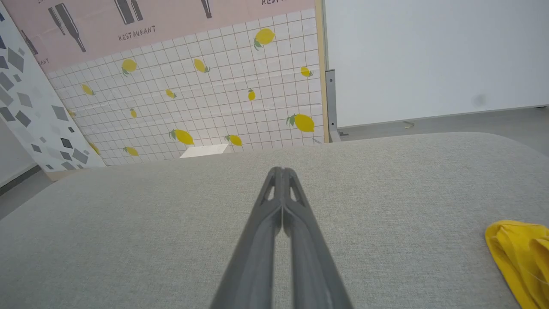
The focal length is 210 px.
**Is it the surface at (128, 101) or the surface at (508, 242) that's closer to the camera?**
the surface at (508, 242)

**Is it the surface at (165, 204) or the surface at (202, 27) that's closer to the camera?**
the surface at (165, 204)

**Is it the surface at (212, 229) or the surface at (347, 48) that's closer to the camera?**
the surface at (212, 229)

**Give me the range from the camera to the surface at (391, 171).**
about 31.9 cm

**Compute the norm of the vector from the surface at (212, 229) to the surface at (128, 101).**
about 100.3 cm

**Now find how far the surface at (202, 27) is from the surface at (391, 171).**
about 82.0 cm

